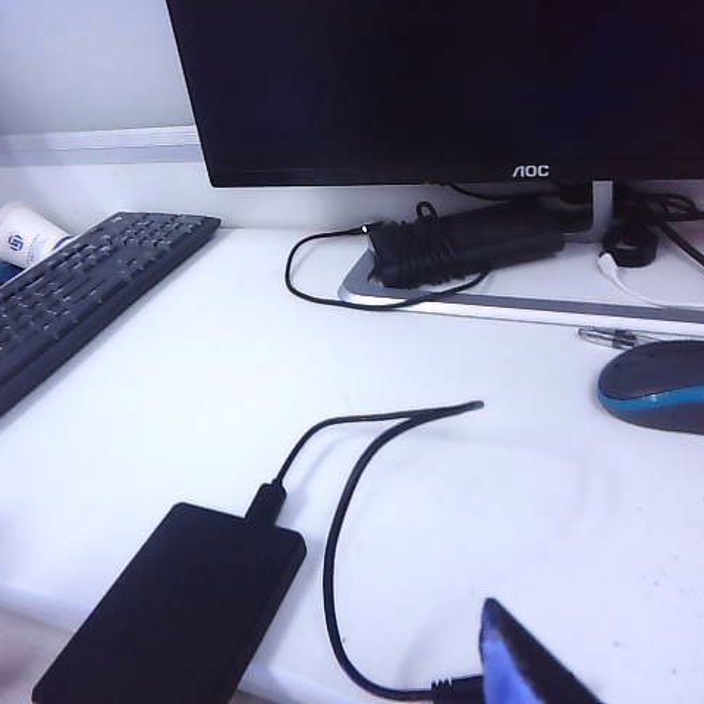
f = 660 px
Query: In the photo, is the portable hard drive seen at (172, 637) further right or further left than the blue-and-black mouse?
Result: left
Query: If a person carried the dark monitor to the portable hard drive, would they be moving it farther from the camera or closer to the camera?
Result: closer
Query: In the camera image, which side of the gripper is the dark monitor on: left or right?
Result: right
Query: Should the gripper move down or up in the image if it needs to back off from the portable hard drive?
Result: up
